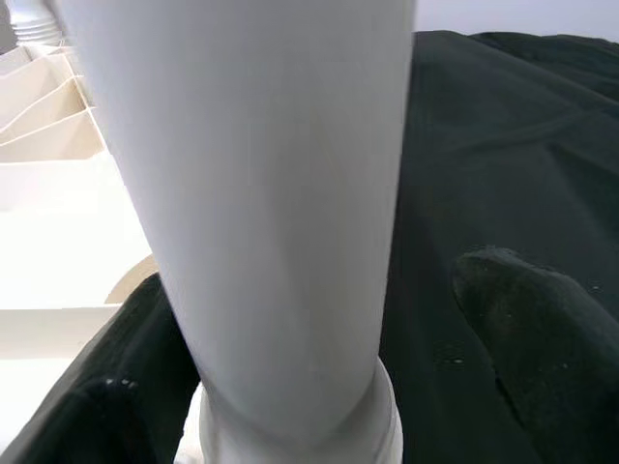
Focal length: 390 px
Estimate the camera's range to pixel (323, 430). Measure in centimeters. 6.8
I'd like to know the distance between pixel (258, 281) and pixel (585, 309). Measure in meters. 0.054
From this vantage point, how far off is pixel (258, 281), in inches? 2.1
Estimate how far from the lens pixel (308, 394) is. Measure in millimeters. 62
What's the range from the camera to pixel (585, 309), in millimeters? 64
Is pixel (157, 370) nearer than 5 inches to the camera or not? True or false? True
